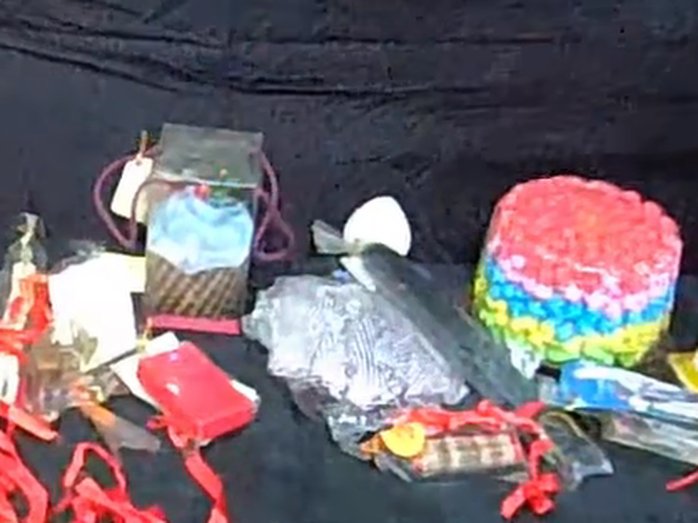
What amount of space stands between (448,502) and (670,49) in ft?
1.320

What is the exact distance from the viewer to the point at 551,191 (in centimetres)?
74.9

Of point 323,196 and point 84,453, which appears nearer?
point 84,453

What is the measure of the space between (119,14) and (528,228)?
0.319 m

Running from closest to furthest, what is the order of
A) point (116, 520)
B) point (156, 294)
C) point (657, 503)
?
point (116, 520), point (657, 503), point (156, 294)

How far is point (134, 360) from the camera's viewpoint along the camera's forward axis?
2.151ft

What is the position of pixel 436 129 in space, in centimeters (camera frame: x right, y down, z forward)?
(7.1, -10.7, 85.9)

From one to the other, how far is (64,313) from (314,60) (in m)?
0.266

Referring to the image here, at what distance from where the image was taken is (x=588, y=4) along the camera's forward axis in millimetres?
779

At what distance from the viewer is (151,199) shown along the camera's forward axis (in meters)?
0.687

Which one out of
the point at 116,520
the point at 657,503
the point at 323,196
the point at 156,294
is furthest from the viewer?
the point at 323,196

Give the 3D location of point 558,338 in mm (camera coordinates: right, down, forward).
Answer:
(138, 51, 705)

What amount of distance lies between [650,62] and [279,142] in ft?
0.958

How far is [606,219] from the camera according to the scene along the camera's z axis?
0.729 meters

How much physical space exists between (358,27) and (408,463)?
32.6 centimetres

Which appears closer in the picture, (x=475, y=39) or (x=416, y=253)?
(x=475, y=39)

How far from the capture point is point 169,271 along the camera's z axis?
69.5cm

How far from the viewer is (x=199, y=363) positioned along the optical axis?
2.182 ft

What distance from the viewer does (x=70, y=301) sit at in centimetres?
68.9

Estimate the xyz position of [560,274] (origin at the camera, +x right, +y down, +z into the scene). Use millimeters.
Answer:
(136, 9, 690)

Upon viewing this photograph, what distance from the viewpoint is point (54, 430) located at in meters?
0.620

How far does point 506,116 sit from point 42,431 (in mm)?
453

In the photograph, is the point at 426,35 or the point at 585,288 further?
the point at 426,35
